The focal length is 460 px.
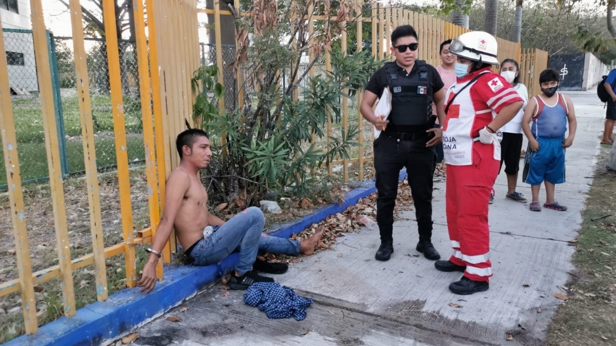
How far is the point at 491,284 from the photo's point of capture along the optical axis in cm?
353

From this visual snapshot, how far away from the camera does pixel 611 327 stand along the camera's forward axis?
9.44ft

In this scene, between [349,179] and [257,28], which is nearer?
[257,28]

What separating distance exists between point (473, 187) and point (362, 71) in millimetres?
2253

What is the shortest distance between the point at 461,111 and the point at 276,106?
77.9 inches

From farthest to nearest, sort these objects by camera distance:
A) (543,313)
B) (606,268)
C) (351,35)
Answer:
(351,35), (606,268), (543,313)

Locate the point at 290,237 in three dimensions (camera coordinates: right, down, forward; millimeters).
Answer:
(-166, 628, 4465)

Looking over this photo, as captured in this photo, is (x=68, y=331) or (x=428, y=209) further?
(x=428, y=209)

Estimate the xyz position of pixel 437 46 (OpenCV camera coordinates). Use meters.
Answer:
(2.25, -2.19, 7.95)

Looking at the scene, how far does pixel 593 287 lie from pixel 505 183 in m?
3.69

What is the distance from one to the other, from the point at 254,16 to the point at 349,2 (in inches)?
40.7

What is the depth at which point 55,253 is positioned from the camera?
13.1 ft

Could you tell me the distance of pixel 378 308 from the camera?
3178 millimetres

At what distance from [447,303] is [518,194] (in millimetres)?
3318

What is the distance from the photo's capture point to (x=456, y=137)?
3.41m

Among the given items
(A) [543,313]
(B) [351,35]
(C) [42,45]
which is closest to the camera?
(C) [42,45]

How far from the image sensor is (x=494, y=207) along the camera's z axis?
5.66 meters

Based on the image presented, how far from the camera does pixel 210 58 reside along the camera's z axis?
289 inches

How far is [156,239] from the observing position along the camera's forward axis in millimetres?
3039

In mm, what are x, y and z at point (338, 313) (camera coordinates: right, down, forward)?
(204, 954, 3102)

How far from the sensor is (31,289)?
93.3 inches

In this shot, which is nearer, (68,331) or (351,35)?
(68,331)

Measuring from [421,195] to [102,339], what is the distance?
2672mm
